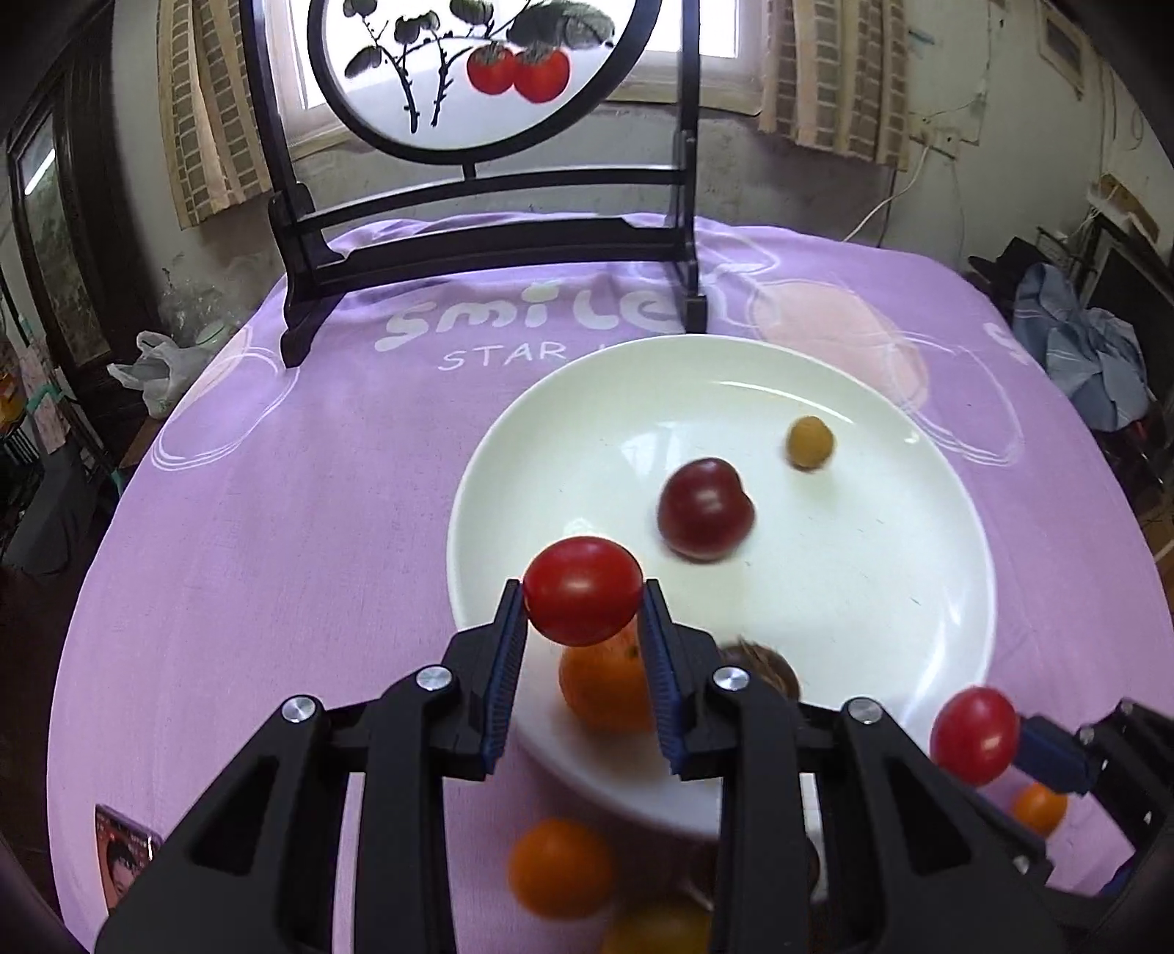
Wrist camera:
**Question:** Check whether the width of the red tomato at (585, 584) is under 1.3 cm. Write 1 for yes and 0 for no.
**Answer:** 0

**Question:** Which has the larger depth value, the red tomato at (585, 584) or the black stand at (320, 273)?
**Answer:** the black stand

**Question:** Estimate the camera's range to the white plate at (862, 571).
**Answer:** roughly 18.5 cm

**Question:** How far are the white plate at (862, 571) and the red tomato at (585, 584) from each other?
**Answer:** roughly 15.7 cm

